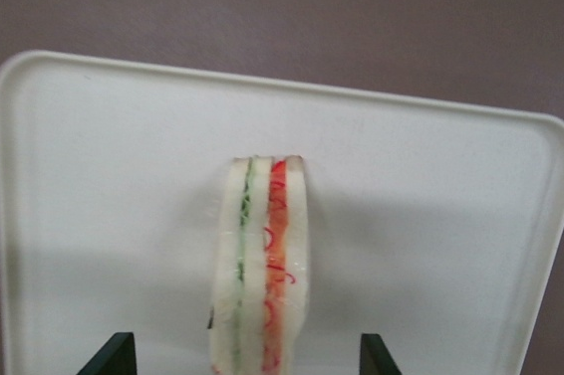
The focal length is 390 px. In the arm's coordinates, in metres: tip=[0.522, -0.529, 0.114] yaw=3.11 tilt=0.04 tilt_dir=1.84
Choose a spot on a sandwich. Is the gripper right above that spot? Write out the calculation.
Sandwich: pixel (259, 272)
Where the gripper would land: (255, 300)
Error right in the picture ≈ 0.003 m
Error up in the picture ≈ 0.015 m
Picture right, in the arm's axes = (cos(yaw), sin(yaw)) = (cos(3.11), sin(3.11)) = (-1.000, 0.032)
Picture up, in the arm's axes = (-sin(yaw), cos(yaw)) = (-0.032, -1.000)
Move = error right * picture right + error up * picture up = 0.003 * (-1.000, 0.032) + 0.015 * (-0.032, -1.000) = (-0.003, -0.015) m
Goal = tip + move = (0.522, -0.529) + (-0.003, -0.015) = (0.519, -0.544) m
Length of the move = sqrt((-0.003)^2 + (-0.015)^2) = 0.015 m
Lined up (within 0.02 m)? 0.015 < 0.02, so yes
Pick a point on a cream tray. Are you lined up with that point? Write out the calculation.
Cream tray: pixel (108, 171)
Where the gripper would land: (255, 300)
Error right in the picture ≈ -0.098 m
Error up in the picture ≈ 0.063 m
Picture right, in the arm's axes = (cos(yaw), sin(yaw)) = (cos(3.11), sin(3.11)) = (-1.000, 0.032)
Picture up, in the arm's axes = (-sin(yaw), cos(yaw)) = (-0.032, -1.000)
Move = error right * picture right + error up * picture up = -0.098 * (-1.000, 0.032) + 0.063 * (-0.032, -1.000) = (0.096, -0.066) m
Goal = tip + move = (0.522, -0.529) + (0.096, -0.066) = (0.618, -0.595) m
Length of the move = sqrt(0.096^2 + (-0.066)^2) = 0.116 m
Lined up (within 0.02 m)? 0.116 >= 0.02, so no
